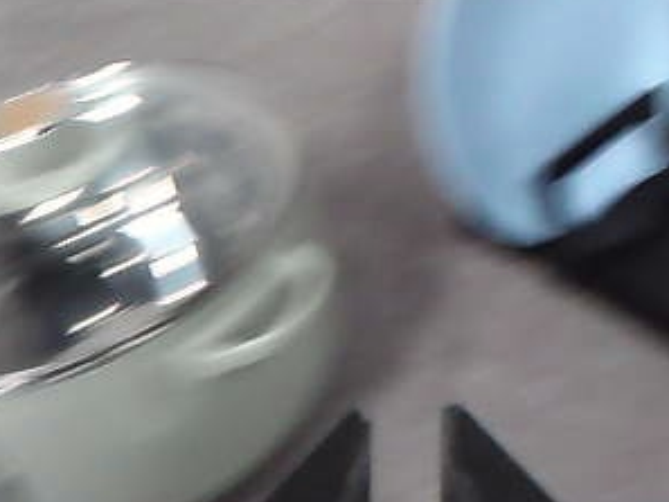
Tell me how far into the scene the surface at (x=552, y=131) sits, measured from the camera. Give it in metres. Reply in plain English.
From the lens, the surface at (x=552, y=131) is about 0.611 m away.

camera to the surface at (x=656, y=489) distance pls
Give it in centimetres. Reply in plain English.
The surface at (x=656, y=489) sits 48.9 cm from the camera.

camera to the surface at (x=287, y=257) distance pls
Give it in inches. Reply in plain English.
From the viewpoint of this photo, the surface at (x=287, y=257) is 19.3 in away.

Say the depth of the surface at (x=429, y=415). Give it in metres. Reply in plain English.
The range from the camera to the surface at (x=429, y=415) is 0.550 m.

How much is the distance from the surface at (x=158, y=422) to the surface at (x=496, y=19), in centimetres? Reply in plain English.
The real-world distance between the surface at (x=158, y=422) and the surface at (x=496, y=19) is approximately 29.1 cm.

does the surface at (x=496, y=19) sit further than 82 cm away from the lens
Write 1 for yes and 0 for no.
0

